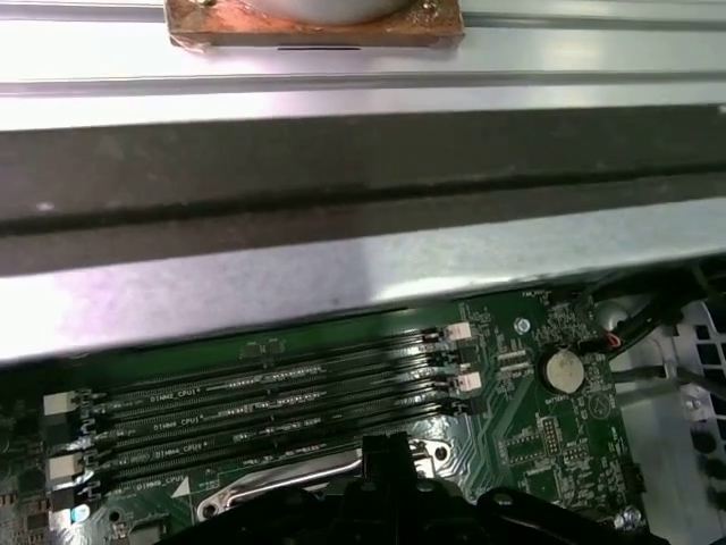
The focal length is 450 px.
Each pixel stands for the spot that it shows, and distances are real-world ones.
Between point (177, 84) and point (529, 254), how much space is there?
22.0 centimetres

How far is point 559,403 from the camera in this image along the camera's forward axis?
209 mm

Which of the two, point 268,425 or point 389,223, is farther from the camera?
point 268,425

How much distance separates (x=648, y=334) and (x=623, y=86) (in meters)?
0.16

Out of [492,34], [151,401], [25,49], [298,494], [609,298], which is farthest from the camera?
[492,34]

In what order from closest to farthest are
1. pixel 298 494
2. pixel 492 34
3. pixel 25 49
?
pixel 298 494 < pixel 25 49 < pixel 492 34

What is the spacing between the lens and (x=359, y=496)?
4.02 inches

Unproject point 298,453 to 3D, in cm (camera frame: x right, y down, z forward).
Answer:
(-2.4, 6.9, 17.7)

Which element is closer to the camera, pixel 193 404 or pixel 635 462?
pixel 193 404

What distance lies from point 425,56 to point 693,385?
0.761 feet

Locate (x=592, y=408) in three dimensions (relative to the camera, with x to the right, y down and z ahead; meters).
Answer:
(0.110, 0.062, 0.213)

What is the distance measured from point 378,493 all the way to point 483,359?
11.3 centimetres

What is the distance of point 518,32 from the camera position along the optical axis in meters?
0.27

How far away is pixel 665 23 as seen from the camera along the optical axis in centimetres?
30.0

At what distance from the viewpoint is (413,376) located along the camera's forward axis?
7.54 inches

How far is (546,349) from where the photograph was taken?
8.32 inches

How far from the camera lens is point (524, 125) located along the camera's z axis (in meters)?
0.05

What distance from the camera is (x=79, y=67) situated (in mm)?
206

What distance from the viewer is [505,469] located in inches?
7.75

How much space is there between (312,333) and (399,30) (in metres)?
0.17

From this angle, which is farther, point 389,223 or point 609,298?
point 609,298

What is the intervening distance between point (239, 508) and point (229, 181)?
0.09 meters

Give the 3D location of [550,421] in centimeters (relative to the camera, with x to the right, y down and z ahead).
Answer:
(8.7, 6.7, 20.6)
